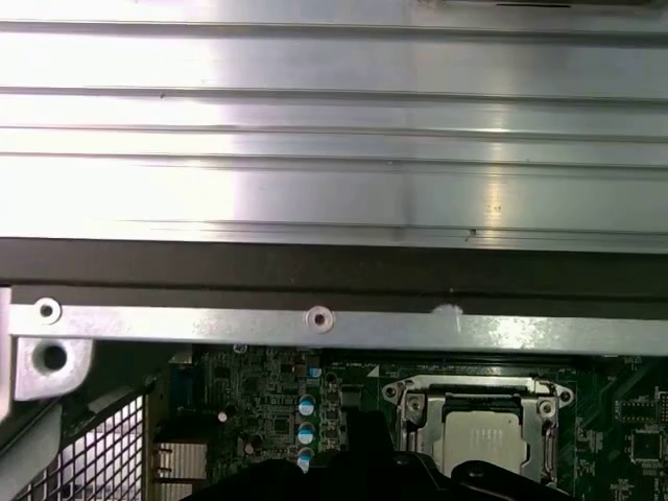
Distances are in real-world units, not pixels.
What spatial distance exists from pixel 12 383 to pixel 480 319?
0.086 metres

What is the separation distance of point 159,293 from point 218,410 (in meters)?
0.167

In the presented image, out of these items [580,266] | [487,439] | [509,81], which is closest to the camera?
[580,266]

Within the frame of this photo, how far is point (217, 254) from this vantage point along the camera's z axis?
2.88 inches

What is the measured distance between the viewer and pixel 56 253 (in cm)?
7.4

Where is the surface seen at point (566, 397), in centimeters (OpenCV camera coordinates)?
(12.5, 7.7, 22.1)

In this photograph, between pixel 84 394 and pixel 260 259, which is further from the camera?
pixel 84 394

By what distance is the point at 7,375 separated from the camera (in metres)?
0.074

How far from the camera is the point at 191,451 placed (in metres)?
0.193

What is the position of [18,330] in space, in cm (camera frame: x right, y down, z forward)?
(-5.7, 1.4, 7.4)

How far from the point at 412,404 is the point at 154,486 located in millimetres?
132

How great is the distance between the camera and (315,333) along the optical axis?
0.244 ft

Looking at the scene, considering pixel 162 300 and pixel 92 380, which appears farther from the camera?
pixel 92 380

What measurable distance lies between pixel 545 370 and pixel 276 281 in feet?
0.657

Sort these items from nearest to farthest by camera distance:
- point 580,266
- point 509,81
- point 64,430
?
1. point 580,266
2. point 64,430
3. point 509,81

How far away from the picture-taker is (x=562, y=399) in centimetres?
22.1

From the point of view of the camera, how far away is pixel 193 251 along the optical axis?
2.89 inches

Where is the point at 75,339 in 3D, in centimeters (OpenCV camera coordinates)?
(-4.8, 1.6, 7.6)

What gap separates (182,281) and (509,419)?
0.200 meters

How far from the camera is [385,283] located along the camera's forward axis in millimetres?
73

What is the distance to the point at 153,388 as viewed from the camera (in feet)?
0.634

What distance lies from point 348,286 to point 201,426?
17.5cm

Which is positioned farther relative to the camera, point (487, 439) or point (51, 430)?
point (487, 439)
